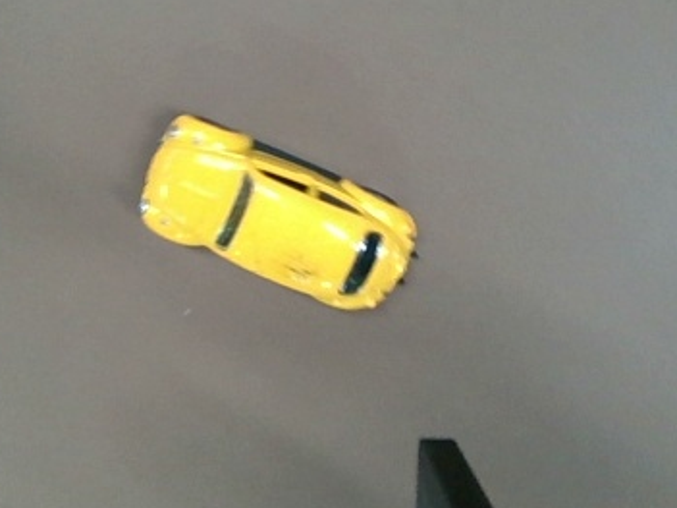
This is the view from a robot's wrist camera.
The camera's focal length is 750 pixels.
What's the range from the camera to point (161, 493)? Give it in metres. The camera is 0.33 m from point (161, 493).
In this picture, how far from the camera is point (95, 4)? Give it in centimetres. Depth: 27 cm.
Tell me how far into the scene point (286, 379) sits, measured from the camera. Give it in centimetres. 32 cm from the camera.
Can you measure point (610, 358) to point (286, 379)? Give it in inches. 5 in
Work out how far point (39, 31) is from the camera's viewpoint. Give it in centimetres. Point (39, 31) sits about 27 cm away.
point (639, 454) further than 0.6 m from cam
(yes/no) No.
